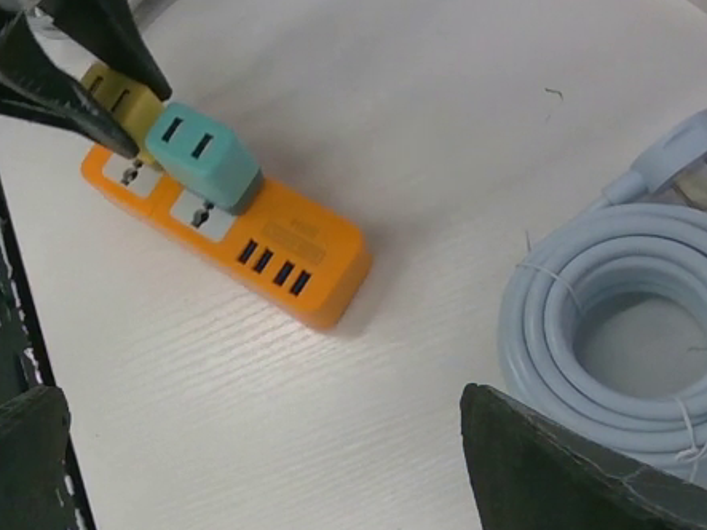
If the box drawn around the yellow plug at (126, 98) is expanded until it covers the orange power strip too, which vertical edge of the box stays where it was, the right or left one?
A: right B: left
B
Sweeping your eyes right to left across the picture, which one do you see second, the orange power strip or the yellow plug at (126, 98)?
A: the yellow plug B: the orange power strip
A
